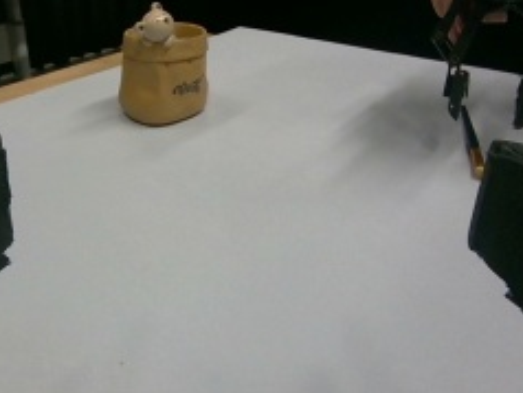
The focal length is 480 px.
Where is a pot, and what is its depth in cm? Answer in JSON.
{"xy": [165, 75], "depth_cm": 42.1}
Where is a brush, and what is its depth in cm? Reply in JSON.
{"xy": [471, 143], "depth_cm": 40.2}
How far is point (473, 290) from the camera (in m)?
0.25
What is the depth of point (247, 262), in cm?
27.2
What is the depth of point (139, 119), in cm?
43.8
